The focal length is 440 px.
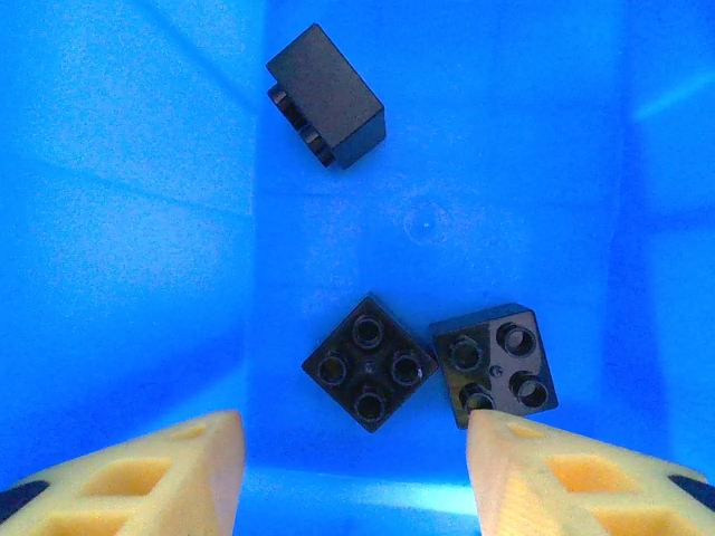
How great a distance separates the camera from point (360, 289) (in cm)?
15.7

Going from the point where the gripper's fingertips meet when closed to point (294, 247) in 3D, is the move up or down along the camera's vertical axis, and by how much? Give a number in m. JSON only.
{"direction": "up", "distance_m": 0.043}

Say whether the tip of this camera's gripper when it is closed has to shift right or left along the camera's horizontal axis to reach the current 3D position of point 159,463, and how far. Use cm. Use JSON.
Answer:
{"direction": "left", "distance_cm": 3.2}

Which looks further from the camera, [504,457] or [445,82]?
[445,82]

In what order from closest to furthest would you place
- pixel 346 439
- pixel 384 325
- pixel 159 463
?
pixel 159 463, pixel 384 325, pixel 346 439

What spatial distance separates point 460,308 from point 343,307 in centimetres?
4.1

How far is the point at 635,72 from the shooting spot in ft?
0.474

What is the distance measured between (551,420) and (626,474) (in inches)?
3.66

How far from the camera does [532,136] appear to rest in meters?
0.150

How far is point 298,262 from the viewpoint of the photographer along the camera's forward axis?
6.20 inches

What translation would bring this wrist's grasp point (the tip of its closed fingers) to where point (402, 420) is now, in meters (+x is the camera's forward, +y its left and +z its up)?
(0.064, -0.018, -0.019)

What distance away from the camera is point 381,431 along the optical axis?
0.517 ft

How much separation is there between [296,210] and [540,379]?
3.82 inches

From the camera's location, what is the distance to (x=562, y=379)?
0.150m

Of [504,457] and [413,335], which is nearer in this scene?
[504,457]

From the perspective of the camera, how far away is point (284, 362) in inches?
6.24

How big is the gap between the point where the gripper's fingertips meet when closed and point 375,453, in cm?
7.3

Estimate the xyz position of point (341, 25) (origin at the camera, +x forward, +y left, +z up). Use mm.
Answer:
(155, 3, 87)

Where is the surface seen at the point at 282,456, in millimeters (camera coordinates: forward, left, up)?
(160, 25, -69)

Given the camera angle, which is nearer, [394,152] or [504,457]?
[504,457]

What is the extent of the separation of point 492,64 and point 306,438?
14.8cm

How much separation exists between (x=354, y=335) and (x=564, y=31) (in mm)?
126

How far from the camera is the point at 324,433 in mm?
159

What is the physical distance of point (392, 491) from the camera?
0.157 m

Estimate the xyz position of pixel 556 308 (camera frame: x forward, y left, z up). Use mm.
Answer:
(150, -71, -13)

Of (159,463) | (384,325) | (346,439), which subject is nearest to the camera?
(159,463)

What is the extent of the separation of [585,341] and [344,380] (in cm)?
8.4
